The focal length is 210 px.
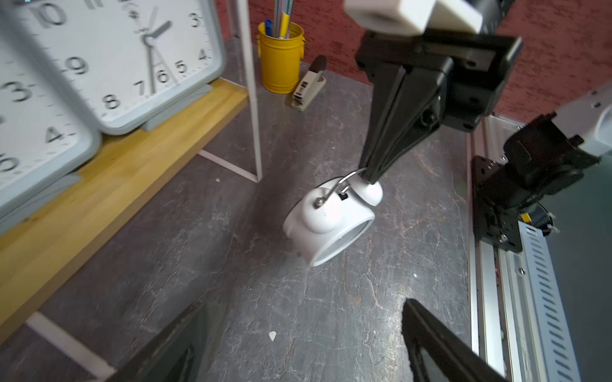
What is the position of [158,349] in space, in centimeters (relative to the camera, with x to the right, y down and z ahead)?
(-4.6, 4.7, 6.7)

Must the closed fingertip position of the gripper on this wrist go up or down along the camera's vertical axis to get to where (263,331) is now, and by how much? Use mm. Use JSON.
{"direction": "down", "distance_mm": 112}

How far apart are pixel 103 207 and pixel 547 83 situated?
0.842 metres

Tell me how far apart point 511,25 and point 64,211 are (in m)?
0.782

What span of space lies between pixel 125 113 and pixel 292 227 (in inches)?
6.79

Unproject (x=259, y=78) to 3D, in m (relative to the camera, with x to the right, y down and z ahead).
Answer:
(-0.115, -0.271, 0.562)

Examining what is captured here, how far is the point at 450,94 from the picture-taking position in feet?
0.526

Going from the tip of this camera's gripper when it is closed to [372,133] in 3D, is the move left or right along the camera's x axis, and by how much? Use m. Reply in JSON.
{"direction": "right", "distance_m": 0.053}

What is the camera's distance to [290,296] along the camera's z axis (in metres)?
0.286

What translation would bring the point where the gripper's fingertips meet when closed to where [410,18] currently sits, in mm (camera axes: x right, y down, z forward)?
(49, -124, 4)

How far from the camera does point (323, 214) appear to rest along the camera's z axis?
0.535 ft

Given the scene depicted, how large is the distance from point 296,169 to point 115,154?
0.269m

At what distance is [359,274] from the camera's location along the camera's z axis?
0.312 meters

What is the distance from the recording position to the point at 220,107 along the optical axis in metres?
0.233

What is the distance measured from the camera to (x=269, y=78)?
515 millimetres

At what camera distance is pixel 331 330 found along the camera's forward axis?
26.9cm

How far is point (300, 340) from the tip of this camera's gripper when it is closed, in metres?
0.205

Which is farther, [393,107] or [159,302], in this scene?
[159,302]

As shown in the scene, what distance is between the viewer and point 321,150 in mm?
442

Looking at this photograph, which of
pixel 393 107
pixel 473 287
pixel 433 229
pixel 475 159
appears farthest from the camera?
pixel 475 159

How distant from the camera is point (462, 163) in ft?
1.531

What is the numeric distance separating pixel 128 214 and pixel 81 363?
0.197 m

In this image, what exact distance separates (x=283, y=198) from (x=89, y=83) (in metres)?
0.259

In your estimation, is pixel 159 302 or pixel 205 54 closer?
pixel 205 54

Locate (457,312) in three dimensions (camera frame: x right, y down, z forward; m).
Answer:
(0.213, 0.160, 0.298)

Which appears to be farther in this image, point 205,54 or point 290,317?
point 290,317

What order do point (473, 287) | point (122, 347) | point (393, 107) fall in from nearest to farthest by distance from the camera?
point (393, 107) → point (122, 347) → point (473, 287)
